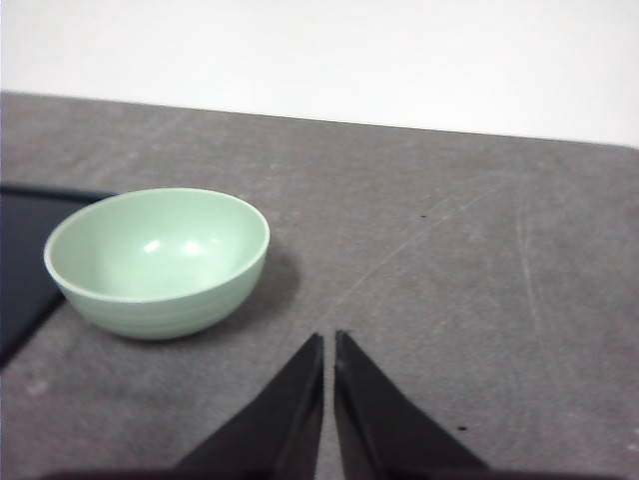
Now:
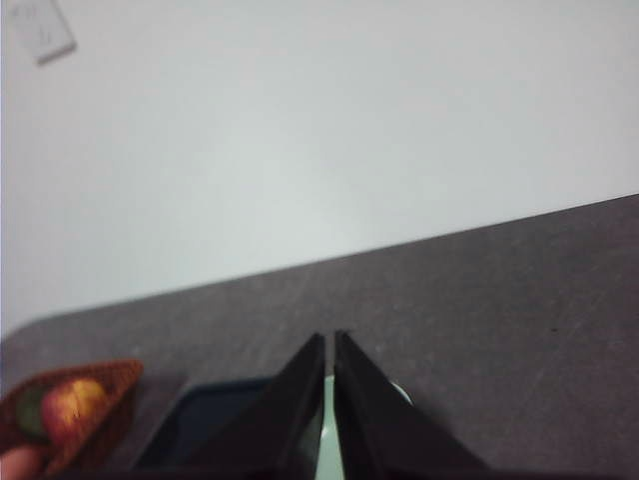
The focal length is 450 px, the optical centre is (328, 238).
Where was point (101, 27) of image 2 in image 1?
out of view
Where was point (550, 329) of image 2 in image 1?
[420, 215]
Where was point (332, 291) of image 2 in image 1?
[205, 138]
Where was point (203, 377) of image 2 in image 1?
[12, 178]
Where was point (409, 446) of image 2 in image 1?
on the gripper
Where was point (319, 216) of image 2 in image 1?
[211, 54]
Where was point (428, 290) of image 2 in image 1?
[311, 161]
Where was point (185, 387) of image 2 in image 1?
out of view
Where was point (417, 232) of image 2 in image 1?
[314, 110]
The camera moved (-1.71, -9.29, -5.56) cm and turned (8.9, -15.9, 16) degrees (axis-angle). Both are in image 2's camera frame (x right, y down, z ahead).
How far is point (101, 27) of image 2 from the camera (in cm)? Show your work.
Match in image 1: out of view, so can't triangulate
Depth ≈ 69.9 cm
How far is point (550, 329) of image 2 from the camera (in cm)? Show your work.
Match in image 1: (420, 215)
Lens distortion: small
Without the rotation = (420, 215) rotated by (-8.9, 15.9, -16) degrees = (559, 240)
Disparity in y = 240 - 329 = -89 px
Pixels from centre = 240 - 238 = 2 px
Depth = (focal length * move down - pixels from centre * move ahead) / disparity = (450 * (-9.29) - 2 * (-5.56)) / (-89) = (-4180.5 - (-11.12)) / (-89) = -4169.38 / (-89) = 46.8 cm
